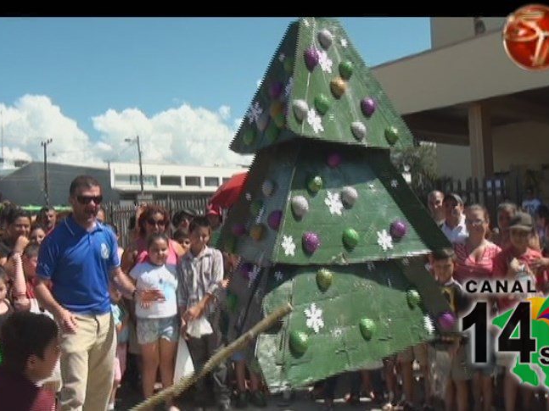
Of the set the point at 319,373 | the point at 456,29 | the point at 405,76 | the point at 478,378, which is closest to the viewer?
the point at 319,373

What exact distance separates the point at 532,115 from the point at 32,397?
14109 millimetres

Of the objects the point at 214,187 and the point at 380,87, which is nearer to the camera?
the point at 380,87

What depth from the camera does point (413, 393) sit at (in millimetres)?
5248

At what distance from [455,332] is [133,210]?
10.9 m

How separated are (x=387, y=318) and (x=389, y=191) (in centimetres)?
58

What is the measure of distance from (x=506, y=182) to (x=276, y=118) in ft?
26.7

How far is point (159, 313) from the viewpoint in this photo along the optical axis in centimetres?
530

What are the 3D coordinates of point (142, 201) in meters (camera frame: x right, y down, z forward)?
(-2.87, -0.09, 14.66)

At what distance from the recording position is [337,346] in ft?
9.31

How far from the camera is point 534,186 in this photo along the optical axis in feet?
46.0

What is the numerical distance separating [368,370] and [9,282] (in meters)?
2.91

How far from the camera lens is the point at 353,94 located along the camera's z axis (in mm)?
3037

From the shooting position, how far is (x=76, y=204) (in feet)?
13.3

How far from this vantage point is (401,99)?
43.5 ft

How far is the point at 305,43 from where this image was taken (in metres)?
2.97

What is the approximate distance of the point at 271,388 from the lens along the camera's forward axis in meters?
2.74

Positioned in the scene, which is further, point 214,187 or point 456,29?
point 214,187

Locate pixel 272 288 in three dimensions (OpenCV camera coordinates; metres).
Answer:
(-0.01, 0.36, 2.90)

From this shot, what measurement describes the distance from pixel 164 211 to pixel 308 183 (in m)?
3.36

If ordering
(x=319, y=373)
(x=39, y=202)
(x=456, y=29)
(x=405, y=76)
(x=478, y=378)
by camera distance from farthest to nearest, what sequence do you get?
1. (x=39, y=202)
2. (x=456, y=29)
3. (x=405, y=76)
4. (x=478, y=378)
5. (x=319, y=373)

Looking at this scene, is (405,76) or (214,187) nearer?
(405,76)

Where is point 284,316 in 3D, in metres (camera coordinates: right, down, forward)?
(0.04, 0.46, 2.76)
